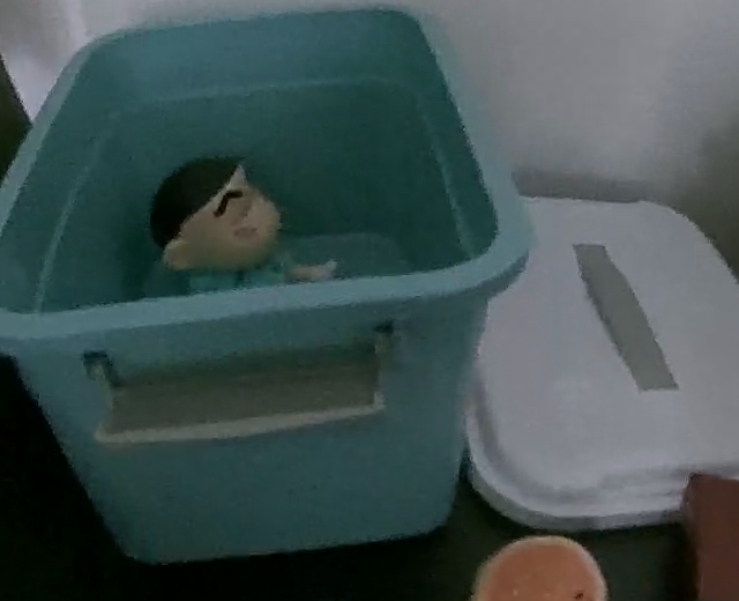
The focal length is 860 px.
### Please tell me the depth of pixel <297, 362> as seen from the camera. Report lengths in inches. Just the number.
10.6

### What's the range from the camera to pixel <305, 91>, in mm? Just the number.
477

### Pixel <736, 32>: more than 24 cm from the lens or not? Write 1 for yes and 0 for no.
1

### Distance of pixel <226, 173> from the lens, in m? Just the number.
0.442

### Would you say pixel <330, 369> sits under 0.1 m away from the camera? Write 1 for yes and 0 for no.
0

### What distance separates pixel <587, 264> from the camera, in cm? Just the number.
49.2

